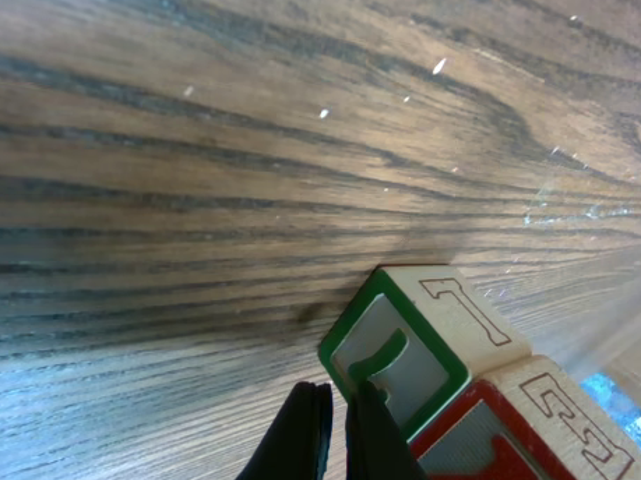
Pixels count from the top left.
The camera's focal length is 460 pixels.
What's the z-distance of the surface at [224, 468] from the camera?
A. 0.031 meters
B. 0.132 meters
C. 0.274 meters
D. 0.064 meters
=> B.
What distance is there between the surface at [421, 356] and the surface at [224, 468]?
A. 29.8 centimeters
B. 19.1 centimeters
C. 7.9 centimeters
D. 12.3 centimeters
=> C.
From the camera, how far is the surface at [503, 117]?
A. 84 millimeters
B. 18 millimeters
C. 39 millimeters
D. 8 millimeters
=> A.
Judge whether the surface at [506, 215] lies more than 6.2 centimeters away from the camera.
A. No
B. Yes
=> B.
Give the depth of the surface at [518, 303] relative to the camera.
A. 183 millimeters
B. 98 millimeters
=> A.
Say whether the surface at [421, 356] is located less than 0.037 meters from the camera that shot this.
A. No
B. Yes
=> A.
